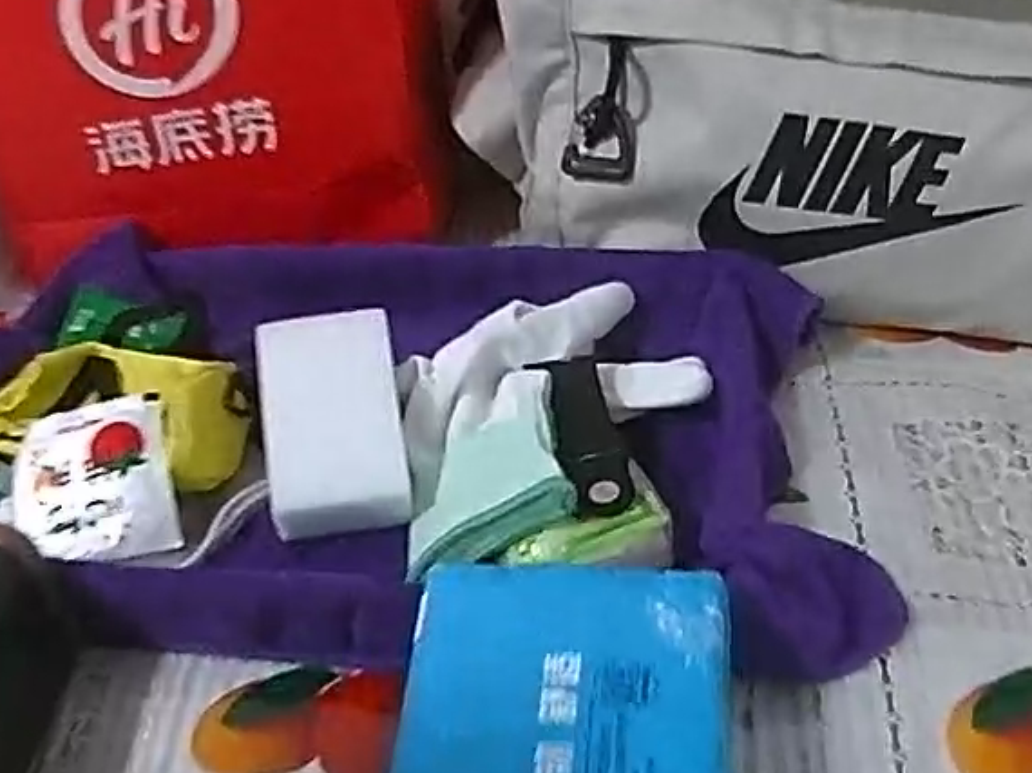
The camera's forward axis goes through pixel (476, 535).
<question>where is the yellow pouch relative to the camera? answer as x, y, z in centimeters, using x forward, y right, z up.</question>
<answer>(42.2, -11.7, 5.8)</answer>
